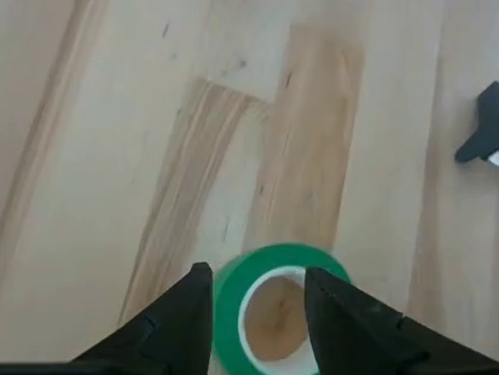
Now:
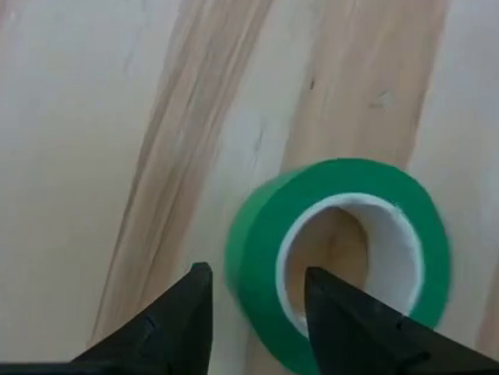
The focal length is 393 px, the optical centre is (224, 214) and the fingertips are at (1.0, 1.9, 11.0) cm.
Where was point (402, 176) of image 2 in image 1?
[326, 255]
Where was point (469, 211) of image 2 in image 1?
[380, 278]
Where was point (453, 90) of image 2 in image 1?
[361, 192]
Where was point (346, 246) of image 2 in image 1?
[291, 305]
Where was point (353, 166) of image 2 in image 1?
[292, 247]
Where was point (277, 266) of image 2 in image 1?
[239, 321]
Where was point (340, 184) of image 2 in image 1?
[283, 259]
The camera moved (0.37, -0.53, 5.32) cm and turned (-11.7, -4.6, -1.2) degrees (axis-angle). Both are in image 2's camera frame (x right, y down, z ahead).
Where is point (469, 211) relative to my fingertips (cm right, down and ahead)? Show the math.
Match in image 1: (380, 278)
Lens distortion: small
Corrected for the turn = (380, 278) rotated by (11.7, 4.6, 1.2) degrees = (415, 202)
Disparity in x = 415 - 469 = -54 px
Pixels from centre = 415 - 224 = 191 px
Depth = (focal length × move right - pixels from centre × move ahead) / disparity = (393 × 0.37 - 191 × 5.32) / (-54) = (145.41 - 1016.12) / (-54) = -870.71 / (-54) = 16.1 cm
Right of the camera = (x - centre x) × depth / focal length = (469 - 224) × 16.1 / 393 = 10.0 cm
Down from the camera = (y - centre y) × depth / focal length = (211 - 214) × 16.1 / 393 = -0.1 cm
From the fingertips = (right, down, depth) - fingertips = (10.0, -0.1, 16.1) - (1.0, 1.9, 11.0) = (9.0, -2.0, 5.1) cm
Would the fingertips close on that exact spot? no
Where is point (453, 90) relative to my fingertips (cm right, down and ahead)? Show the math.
Match in image 1: (361, 192)
Lens distortion: small
Corrected for the turn = (361, 192) rotated by (11.7, 4.6, 1.2) degrees = (404, 111)
Disparity in x = 404 - 453 = -49 px
Pixels from centre = 404 - 224 = 180 px
Depth = (focal length × move right - pixels from centre × move ahead) / disparity = (393 × 0.37 - 180 × 5.32) / (-49) = (145.41 - 957.6) / (-49) = -812.19 / (-49) = 16.6 cm
Right of the camera = (x - centre x) × depth / focal length = (453 - 224) × 16.6 / 393 = 9.7 cm
Down from the camera = (y - centre y) × depth / focal length = (90 - 214) × 16.6 / 393 = -5.2 cm
From the fingertips = (right, down, depth) - fingertips = (9.7, -5.2, 16.6) - (1.0, 1.9, 11.0) = (8.7, -7.1, 5.6) cm
Would the fingertips close on that exact spot? no
